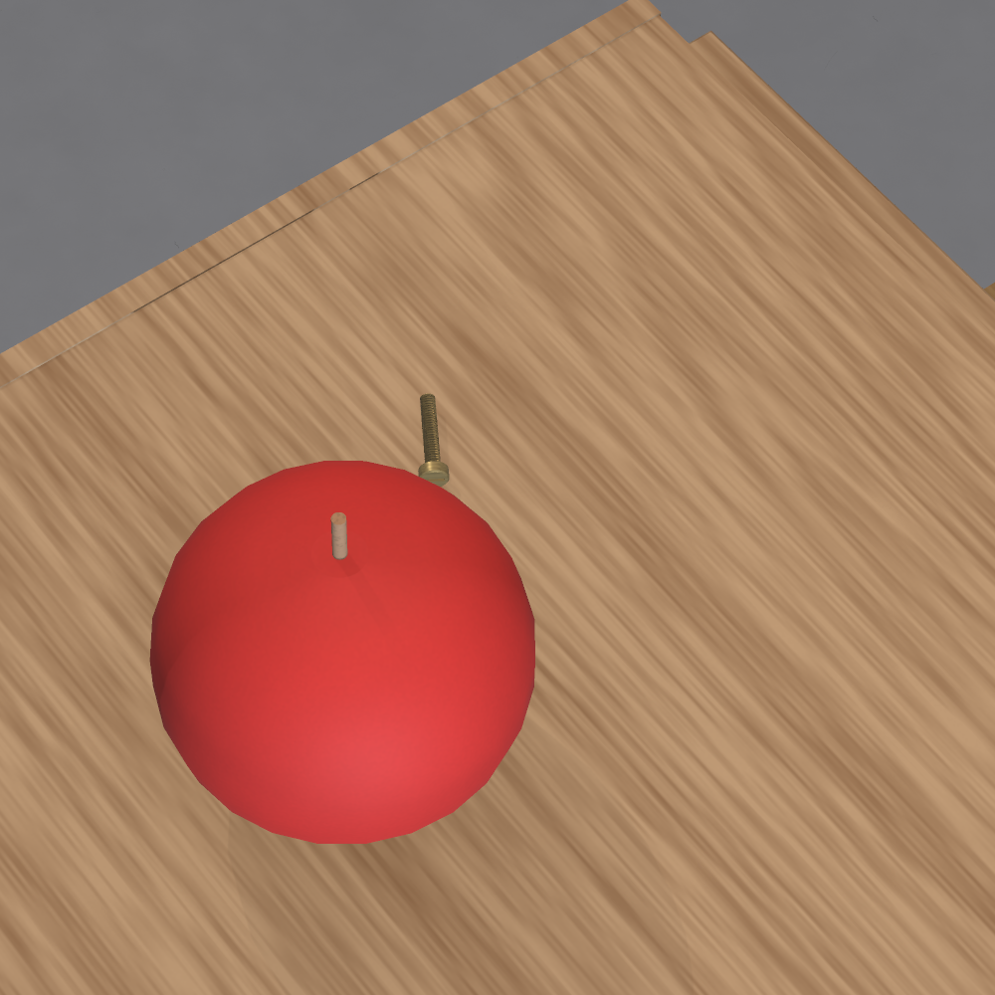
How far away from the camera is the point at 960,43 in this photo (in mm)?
2186

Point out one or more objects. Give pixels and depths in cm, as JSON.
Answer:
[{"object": "bolt", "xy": [431, 444], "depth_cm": 66.0}]

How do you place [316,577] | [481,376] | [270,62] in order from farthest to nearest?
[270,62], [481,376], [316,577]

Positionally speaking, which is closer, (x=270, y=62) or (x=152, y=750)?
(x=152, y=750)

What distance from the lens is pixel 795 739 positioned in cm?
63.0

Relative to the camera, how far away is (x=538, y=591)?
0.647 m

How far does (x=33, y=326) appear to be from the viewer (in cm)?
204.9

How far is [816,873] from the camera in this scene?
2.016 feet

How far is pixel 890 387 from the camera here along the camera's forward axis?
675mm

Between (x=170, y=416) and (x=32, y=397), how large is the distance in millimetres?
27

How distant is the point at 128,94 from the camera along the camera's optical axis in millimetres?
2152

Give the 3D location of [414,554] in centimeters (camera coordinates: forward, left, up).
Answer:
(58.0, 1.4, -0.9)

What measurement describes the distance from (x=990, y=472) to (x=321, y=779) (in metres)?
0.158

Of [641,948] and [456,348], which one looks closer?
[641,948]

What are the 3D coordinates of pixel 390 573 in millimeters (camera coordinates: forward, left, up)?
(577, 17, -12)

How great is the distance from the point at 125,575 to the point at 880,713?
0.459 ft

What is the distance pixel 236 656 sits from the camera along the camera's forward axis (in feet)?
1.886

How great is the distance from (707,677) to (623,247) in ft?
0.328
